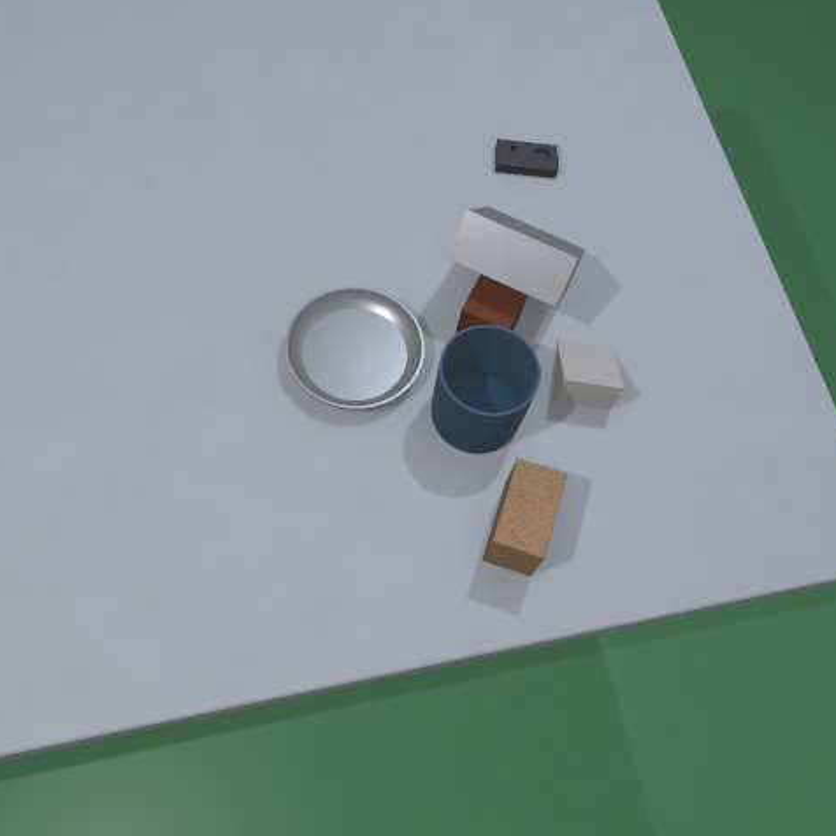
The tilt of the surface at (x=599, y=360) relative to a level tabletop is 34°.
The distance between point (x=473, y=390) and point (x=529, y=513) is 156 mm.
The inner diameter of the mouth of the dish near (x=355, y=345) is 125 mm.
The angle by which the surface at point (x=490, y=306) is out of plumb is 90°.
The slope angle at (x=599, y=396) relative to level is 90°.
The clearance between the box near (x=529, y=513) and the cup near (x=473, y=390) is 30 mm.
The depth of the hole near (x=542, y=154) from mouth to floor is 6 mm.
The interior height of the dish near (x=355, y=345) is 15 mm.
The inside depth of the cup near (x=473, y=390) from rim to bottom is 85 mm.
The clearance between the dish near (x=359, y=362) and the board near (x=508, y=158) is 209 mm.
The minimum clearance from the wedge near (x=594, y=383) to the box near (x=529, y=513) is 94 mm.
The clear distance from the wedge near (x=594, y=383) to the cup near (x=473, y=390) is 33 mm.
